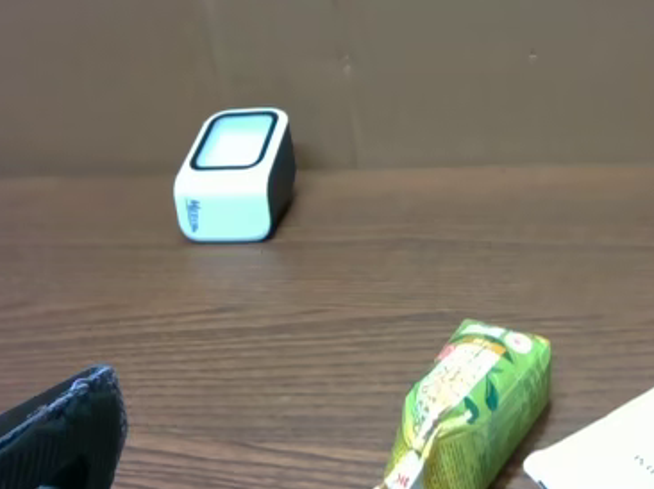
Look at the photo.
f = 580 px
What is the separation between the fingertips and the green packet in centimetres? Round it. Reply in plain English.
It measures 18 cm.
